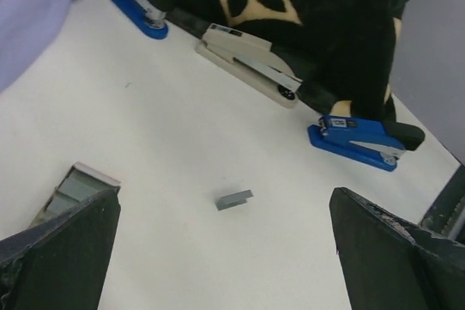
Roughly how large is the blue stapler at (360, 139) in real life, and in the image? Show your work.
Actual size ≈ 14.6 cm
Edges: (308, 128), (412, 151)
Size in the image = √((412 − 308)² + (151 − 128)²) = 107 px
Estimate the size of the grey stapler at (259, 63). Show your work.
Actual size ≈ 13.9 cm
Edges: (204, 33), (299, 85)
Size in the image = √((299 − 204)² + (85 − 33)²) = 108 px
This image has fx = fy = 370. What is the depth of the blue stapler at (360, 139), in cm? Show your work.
Depth = focal length × actual size ÷ size in the image = 370 × 14.6 ÷ 107 = 50.5 cm
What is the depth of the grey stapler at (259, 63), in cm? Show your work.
Depth = focal length × actual size ÷ size in the image = 370 × 13.9 ÷ 108 = 47.6 cm
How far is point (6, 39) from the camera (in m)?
0.304
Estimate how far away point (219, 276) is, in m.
0.303
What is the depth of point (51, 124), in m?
0.311
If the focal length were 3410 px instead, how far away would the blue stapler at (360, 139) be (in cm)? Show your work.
Depth = focal length × actual size ÷ size in the image = 3410 × 14.6 ÷ 107 = 465.3 cm
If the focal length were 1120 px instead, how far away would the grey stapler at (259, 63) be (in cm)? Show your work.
Depth = focal length × actual size ÷ size in the image = 1120 × 13.9 ÷ 108 = 144.1 cm
